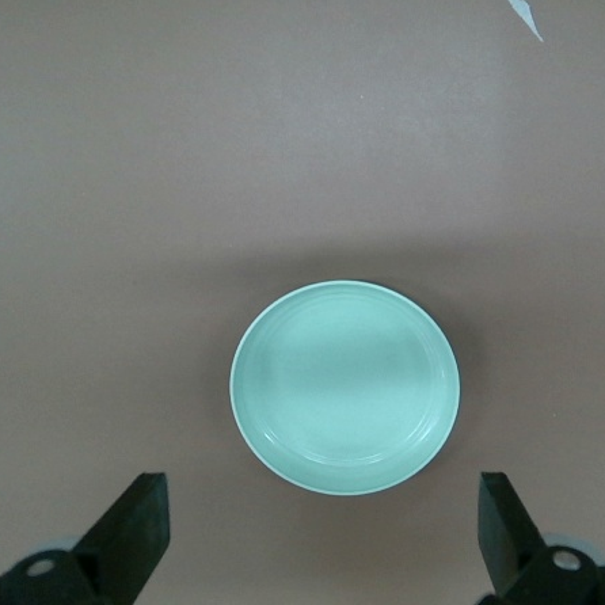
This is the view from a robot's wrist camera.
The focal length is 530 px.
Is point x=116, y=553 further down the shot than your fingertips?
yes
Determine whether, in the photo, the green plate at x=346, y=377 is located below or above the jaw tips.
above
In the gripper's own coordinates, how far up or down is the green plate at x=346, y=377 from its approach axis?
1.9 in down
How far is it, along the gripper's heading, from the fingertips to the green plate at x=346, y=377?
12.0 in
